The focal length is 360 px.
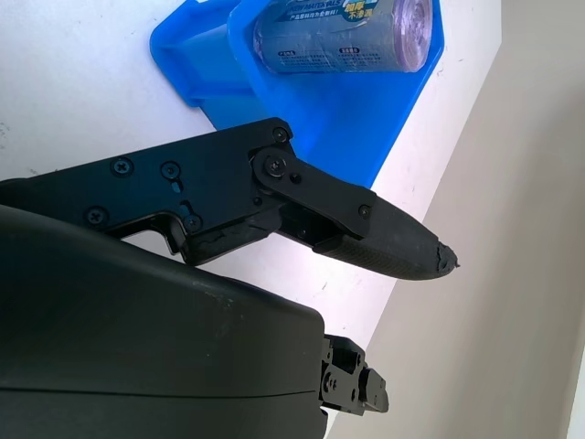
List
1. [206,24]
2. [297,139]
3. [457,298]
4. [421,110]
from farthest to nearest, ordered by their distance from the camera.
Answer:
[457,298] > [421,110] > [297,139] > [206,24]

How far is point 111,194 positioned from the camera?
7.0 cm

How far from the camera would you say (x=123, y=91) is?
0.20m

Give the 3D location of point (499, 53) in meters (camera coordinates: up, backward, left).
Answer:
(0.387, -0.824, -0.462)

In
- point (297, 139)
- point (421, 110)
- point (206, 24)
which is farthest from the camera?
point (421, 110)

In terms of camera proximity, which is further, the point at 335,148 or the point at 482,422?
the point at 482,422

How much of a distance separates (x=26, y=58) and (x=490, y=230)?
2.361ft

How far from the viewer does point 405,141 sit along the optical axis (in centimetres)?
49.8

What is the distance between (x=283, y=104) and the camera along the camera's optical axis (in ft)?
0.97

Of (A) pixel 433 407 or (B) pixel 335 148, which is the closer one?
(B) pixel 335 148

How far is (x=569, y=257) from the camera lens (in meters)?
0.63

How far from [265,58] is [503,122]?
0.68 m

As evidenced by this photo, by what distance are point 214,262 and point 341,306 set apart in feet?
0.77

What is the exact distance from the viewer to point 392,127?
0.31 metres

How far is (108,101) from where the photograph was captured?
196mm

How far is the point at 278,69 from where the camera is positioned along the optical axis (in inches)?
10.75

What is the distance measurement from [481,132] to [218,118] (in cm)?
69.6

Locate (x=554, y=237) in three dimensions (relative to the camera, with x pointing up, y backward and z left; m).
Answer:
(-0.031, -0.650, -0.464)

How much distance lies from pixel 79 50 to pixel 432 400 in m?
0.67

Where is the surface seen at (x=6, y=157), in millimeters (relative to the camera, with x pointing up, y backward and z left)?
(29, -167, 137)

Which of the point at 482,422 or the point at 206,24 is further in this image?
the point at 482,422

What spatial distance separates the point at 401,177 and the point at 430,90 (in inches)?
5.53

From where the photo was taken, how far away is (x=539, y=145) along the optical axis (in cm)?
72.2
